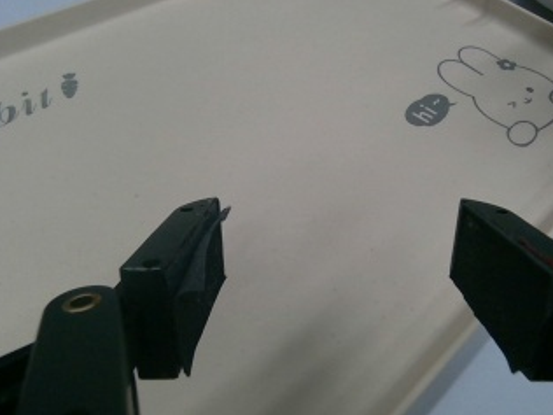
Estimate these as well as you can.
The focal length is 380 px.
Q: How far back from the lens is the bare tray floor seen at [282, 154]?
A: 18.5 cm
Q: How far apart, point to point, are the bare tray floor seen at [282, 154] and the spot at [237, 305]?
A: 7.6 cm
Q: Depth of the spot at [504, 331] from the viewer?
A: 7.7 cm
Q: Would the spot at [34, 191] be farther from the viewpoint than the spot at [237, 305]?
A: Yes
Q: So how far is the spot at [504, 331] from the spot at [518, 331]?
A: 0.5 cm
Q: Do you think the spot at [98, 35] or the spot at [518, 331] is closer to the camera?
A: The spot at [518, 331]
